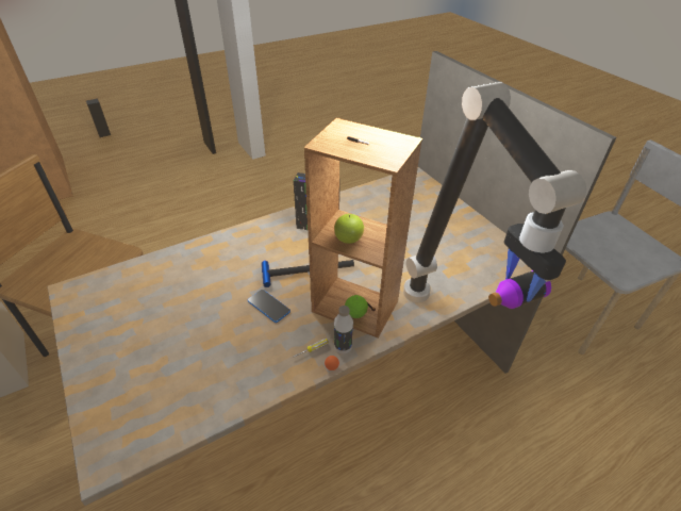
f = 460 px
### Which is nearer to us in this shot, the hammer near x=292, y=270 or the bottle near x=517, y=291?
The bottle

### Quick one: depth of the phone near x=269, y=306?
1.50 m

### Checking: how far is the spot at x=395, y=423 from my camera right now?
1.93 m

